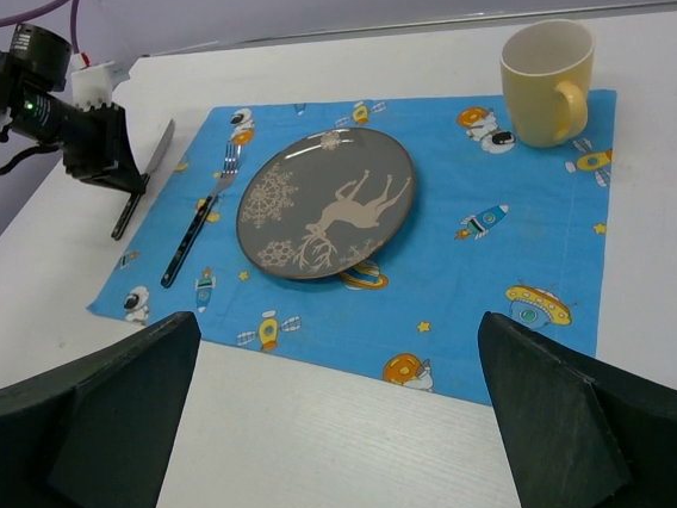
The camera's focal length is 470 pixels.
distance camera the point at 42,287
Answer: 63.8 cm
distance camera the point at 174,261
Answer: 56.9 cm
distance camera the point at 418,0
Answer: 67.4 cm
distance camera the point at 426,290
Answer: 44.1 cm
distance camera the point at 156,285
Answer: 56.3 cm
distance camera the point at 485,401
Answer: 37.0 cm
